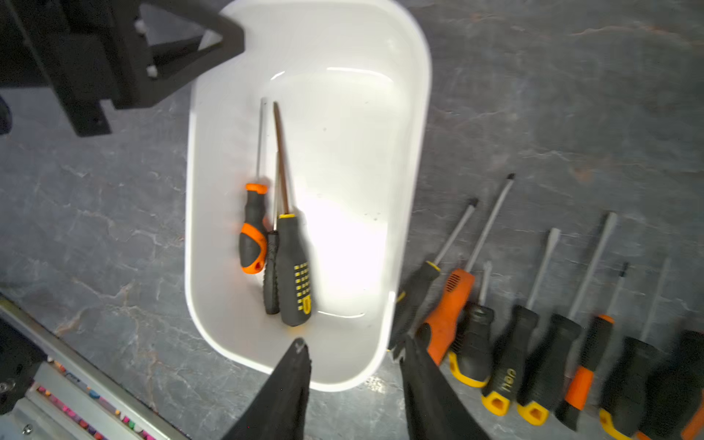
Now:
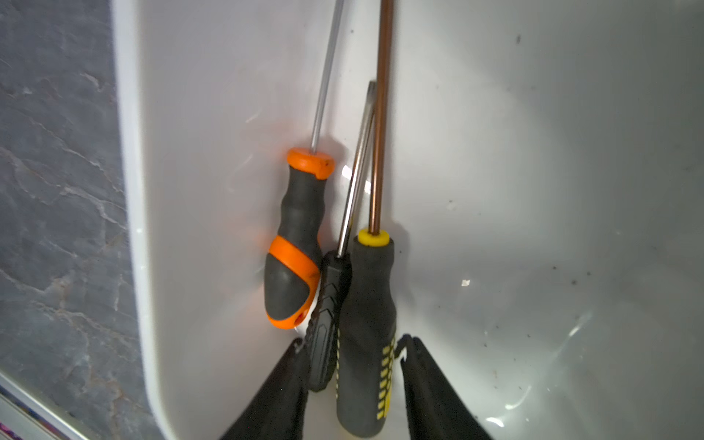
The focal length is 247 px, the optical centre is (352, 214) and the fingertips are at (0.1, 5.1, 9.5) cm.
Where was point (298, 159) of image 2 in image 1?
[250, 186]
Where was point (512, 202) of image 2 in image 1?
[343, 190]
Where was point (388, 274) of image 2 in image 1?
[296, 230]
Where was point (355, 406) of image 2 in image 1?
[287, 304]
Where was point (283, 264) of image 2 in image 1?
[247, 235]
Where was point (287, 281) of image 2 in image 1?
[249, 243]
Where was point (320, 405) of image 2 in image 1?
[275, 322]
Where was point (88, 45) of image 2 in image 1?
[154, 158]
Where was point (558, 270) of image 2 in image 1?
[367, 214]
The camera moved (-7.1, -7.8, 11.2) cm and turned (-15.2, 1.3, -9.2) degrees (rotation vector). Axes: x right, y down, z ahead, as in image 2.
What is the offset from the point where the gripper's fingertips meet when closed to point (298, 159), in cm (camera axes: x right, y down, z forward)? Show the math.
Same point in image 1: (250, 186)
Lens distortion: small
Without the rotation = (250, 186) rotated by (15.2, -1.3, 9.2) degrees = (247, 97)
Shift in y = 97 - 159 = -62 px
Pixels from centre = 97 - 214 = -117 px
Depth = (focal length * move down - pixels from centre * move ahead) / shift = (247 * (-7.8) - (-117) * 11.2) / (-62) = (-1926.6 - (-1310.4)) / (-62) = -616.2 / (-62) = 9.9 cm
Right of the camera = (x - centre x) * depth / focal length = (298 - 352) * 9.9 / 247 = -2.2 cm
Down from the camera = (y - centre y) * depth / focal length = (159 - 214) * 9.9 / 247 = -2.2 cm
From the fingertips = (right, down, depth) - fingertips = (-2.2, -2.2, 9.9) - (0.1, 5.1, 9.5) = (-2.3, -7.3, 0.4) cm
Would the fingertips close on that exact spot? no
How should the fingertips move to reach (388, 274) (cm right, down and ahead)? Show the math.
Same point in image 1: (296, 230)
Lens distortion: small
Without the rotation = (296, 230) rotated by (15.2, -1.3, 9.2) degrees = (292, 154)
Shift in y = 154 - 274 = -120 px
Pixels from centre = 154 - 214 = -60 px
Depth = (focal length * move down - pixels from centre * move ahead) / shift = (247 * (-7.8) - (-60) * 11.2) / (-120) = (-1926.6 - (-672)) / (-120) = -1254.6 / (-120) = 10.5 cm
Right of the camera ≈ 1.5 cm
Down from the camera ≈ 2.4 cm
From the fingertips = (right, down, depth) - fingertips = (1.5, 2.4, 10.5) - (0.1, 5.1, 9.5) = (1.4, -2.7, 1.0) cm
Would the fingertips close on that exact spot? no
